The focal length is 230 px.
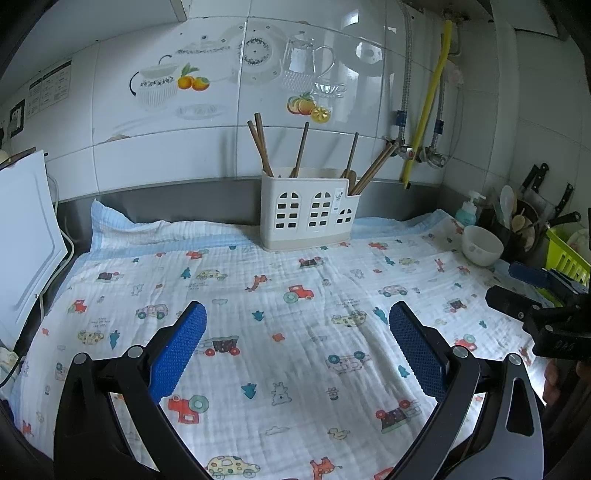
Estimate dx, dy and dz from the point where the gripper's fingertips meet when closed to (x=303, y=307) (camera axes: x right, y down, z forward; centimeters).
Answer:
(0.9, 6.1, 17.8)

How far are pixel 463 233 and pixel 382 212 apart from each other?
231mm

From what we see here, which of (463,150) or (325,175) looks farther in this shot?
(463,150)

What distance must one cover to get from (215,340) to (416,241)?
1.601 ft

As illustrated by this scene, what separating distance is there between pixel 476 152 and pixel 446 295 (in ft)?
1.57

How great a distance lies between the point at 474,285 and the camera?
365 millimetres

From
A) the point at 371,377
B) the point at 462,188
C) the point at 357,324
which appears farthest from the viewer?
the point at 462,188

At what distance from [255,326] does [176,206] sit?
30.3cm

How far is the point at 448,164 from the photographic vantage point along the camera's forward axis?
607mm

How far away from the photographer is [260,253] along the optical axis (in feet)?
1.36

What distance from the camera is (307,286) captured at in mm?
346

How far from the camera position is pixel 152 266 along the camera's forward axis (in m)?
0.34

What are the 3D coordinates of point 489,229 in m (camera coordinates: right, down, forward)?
(0.574, -0.029, 0.501)

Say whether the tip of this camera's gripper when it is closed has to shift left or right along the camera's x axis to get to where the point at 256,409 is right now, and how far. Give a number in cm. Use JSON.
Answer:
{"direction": "left", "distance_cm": 4.1}

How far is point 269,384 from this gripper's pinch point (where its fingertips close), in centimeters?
14.2

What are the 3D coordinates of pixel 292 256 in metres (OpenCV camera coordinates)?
(-0.010, 0.032, 0.416)

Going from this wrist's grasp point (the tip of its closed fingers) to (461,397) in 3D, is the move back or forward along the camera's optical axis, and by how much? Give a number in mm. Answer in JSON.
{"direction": "back", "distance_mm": 89}

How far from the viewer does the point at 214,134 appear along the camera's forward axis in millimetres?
394

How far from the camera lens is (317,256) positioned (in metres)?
0.42

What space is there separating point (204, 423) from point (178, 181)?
1.398 ft

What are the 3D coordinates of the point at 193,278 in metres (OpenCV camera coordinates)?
(-0.167, 0.064, 0.333)

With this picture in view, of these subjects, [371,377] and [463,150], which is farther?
[463,150]

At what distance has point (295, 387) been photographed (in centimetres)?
20.3

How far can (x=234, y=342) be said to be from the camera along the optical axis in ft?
0.81

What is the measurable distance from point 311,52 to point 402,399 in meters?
0.60

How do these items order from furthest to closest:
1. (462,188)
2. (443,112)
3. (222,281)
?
(462,188), (443,112), (222,281)

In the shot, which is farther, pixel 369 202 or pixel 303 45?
pixel 369 202
